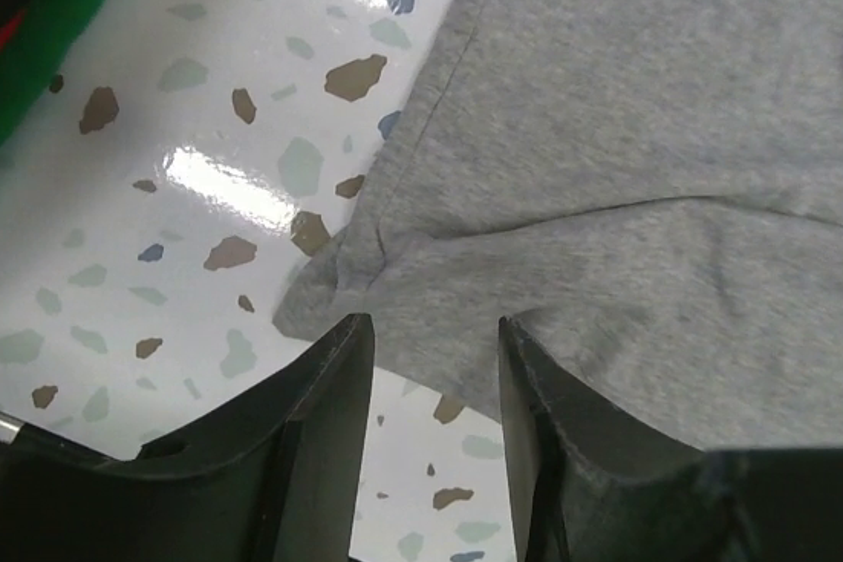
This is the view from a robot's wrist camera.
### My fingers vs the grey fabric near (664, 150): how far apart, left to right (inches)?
Probably 3.7 inches to the right.

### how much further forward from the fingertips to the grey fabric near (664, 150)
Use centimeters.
About 11.6 centimeters along the axis.

